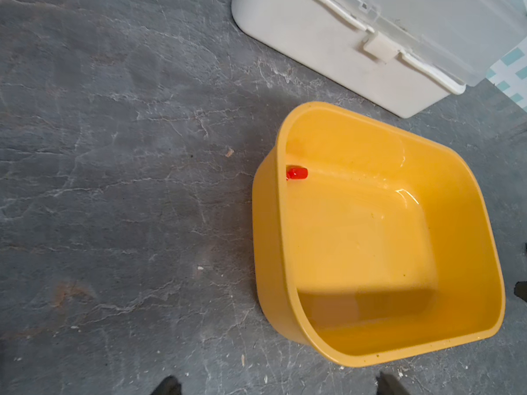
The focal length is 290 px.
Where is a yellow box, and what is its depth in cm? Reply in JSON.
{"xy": [379, 279], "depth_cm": 28.2}
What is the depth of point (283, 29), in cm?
26.2
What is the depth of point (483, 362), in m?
0.344
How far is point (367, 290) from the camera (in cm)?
27.1
